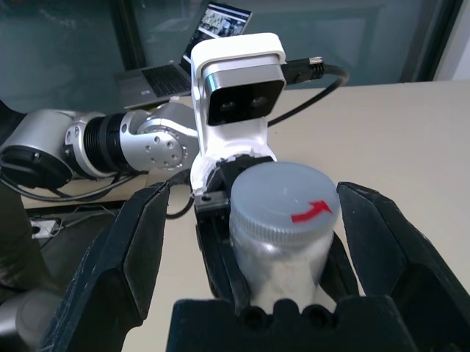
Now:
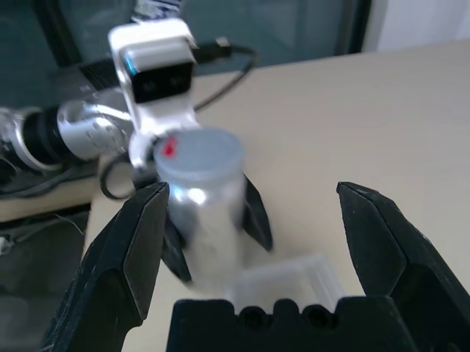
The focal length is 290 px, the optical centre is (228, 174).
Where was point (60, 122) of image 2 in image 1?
[122, 131]
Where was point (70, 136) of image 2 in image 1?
[129, 147]
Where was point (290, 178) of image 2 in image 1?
hidden
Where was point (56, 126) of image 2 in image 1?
[117, 135]
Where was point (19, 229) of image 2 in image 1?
[69, 214]
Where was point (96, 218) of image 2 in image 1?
hidden
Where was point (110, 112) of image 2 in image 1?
[174, 126]
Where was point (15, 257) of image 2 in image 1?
[61, 241]
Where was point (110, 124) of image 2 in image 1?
[172, 139]
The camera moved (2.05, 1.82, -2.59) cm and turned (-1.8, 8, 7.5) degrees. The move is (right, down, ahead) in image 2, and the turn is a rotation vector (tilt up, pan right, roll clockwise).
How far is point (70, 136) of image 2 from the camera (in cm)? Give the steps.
In image 1: (129, 147)
Lens distortion: small
Without the rotation = (129, 147) rotated by (1.8, -8, -7.5) degrees = (77, 153)
Parallax in y = 153 - 136 = 17 px
Pixels from centre = 153 - 174 = -21 px
Depth = (focal length * move down - pixels from centre * move ahead) / parallax = (290 * 1.82 - (-21) * (-2.59)) / 17 = (527.8 - 54.39) / 17 = 473.41 / 17 = 27.8 cm
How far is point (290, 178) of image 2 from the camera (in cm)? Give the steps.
In image 1: hidden, so can't triangulate
Depth by eye: about 43.2 cm
